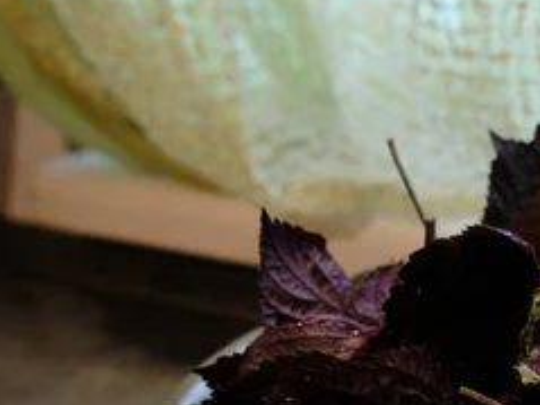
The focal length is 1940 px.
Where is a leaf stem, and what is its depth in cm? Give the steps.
Pixel: (412, 195)
Endpoints: (387, 141), (432, 240)
Apparent span = √((432 - 387)² + (240 - 141)²) = 109 px
Actual span ≈ 3.5 cm
Depth = focal length × actual span / apparent span = 1940 × 3.5 / 109 = 62.3 cm
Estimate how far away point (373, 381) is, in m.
0.598
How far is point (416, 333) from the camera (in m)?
0.616
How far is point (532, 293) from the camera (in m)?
0.609
